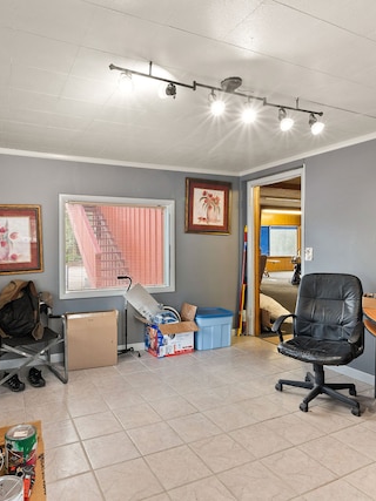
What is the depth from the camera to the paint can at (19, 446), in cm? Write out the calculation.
Edges: (22, 424), (19, 475)
True span parallel to the image plane ≈ 25.3 cm
Apparent span = √((22 − 19)² + (475 − 424)²) = 51 px
Focal length ≈ 330 px
Distance = focal length × true span ÷ apparent span = 330 × 25.3 ÷ 51 = 163.7 cm
